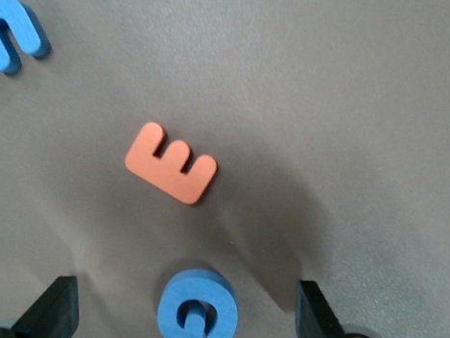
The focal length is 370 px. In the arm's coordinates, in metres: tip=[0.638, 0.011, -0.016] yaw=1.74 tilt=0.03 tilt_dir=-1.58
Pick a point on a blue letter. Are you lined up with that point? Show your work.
Blue letter: pixel (198, 309)
Going straight down, the gripper lands at: (187, 297)
Error right in the image: about 0.006 m
Error up in the image: about 0.002 m
Image right, in the arm's axes = (cos(yaw), sin(yaw)) = (cos(1.74), sin(1.74)) = (-0.168, 0.986)
Image up, in the arm's axes = (-sin(yaw), cos(yaw)) = (-0.986, -0.168)
Move = error right * image right + error up * image up = 0.006 * (-0.168, 0.986) + 0.002 * (-0.986, -0.168) = (-0.003, 0.006) m
Goal = tip + move = (0.638, 0.011) + (-0.003, 0.006) = (0.635, 0.017) m
Length of the move = sqrt((-0.003)^2 + 0.006^2) = 0.007 m
Lined up (within 0.02 m)? 0.007 < 0.02, so yes
